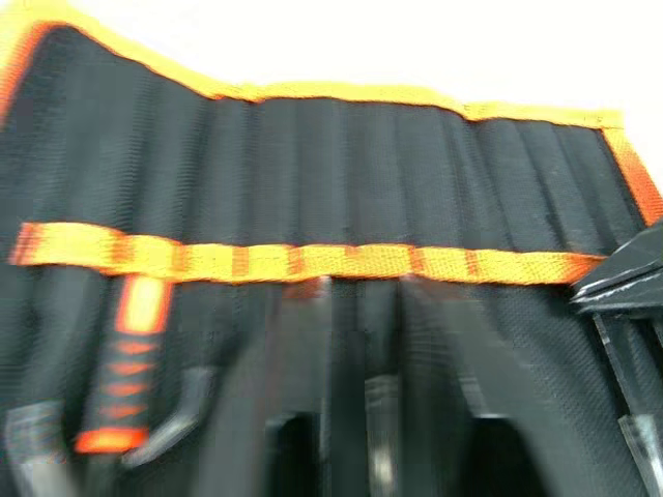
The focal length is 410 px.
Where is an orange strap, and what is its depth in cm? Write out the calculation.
Pixel: (310, 261)
Edges: (19, 246), (578, 279)
Size in pixels = √((578 - 19)² + (279 - 246)²) = 560 px
Physical size ≈ 14.2 cm
Depth = focal length × physical size / size in pixels = 410 × 14.2 / 560 = 10.4 cm
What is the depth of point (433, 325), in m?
0.075
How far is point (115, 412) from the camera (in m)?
0.081
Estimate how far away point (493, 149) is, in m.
0.137
